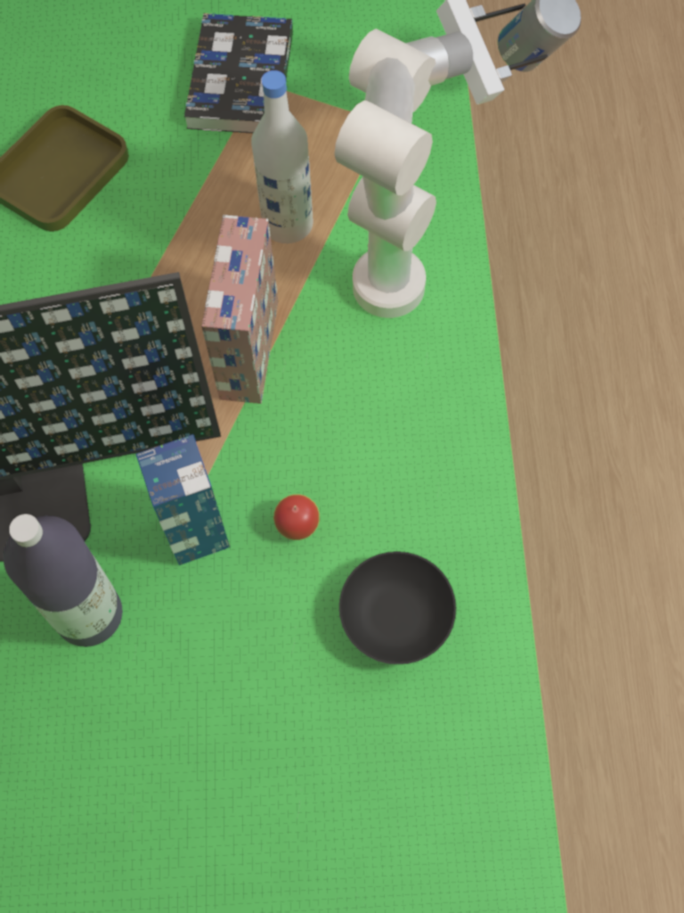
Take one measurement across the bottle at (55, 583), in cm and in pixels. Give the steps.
Actual span ~ 8.7 cm
Edge pixels: (32, 604), (90, 553)
Span in the image = sqrt((90 - 32)**2 + (604 - 553)**2) = 77 px
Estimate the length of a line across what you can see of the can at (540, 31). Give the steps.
Actual span ~ 7.2 cm
Edge pixels: (522, 10), (556, 50)
Span in the image = sqrt((556 - 522)**2 + (50 - 10)**2) = 52 px
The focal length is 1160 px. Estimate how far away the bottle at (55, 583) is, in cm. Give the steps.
Distance = focal length * actual span / span in the image = 1160 * 8.7 / 77 = 131.1 cm
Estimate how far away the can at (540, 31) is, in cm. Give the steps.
Distance = focal length * actual span / span in the image = 1160 * 7.2 / 52 = 160.6 cm
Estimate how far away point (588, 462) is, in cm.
244.1
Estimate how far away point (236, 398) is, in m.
1.598
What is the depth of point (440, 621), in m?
1.457
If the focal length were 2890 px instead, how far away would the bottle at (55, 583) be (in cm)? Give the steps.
Distance = focal length * actual span / span in the image = 2890 * 8.7 / 77 = 326.5 cm
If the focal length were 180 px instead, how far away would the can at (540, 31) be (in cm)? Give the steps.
Distance = focal length * actual span / span in the image = 180 * 7.2 / 52 = 24.9 cm
